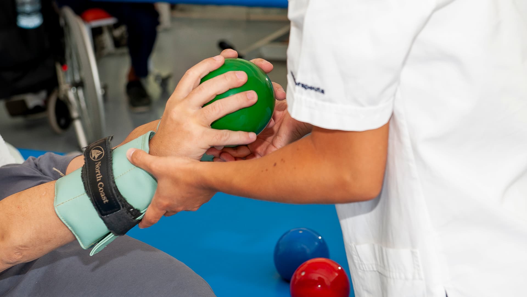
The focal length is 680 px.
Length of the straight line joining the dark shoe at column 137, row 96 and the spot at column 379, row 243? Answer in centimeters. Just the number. 204.6
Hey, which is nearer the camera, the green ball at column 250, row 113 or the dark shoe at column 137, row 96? green ball
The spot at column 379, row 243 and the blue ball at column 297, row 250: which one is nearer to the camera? spot at column 379, row 243
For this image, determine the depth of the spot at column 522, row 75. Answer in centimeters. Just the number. 94.3
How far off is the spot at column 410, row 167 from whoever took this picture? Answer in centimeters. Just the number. 94.2
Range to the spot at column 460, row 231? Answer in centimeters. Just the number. 95.2
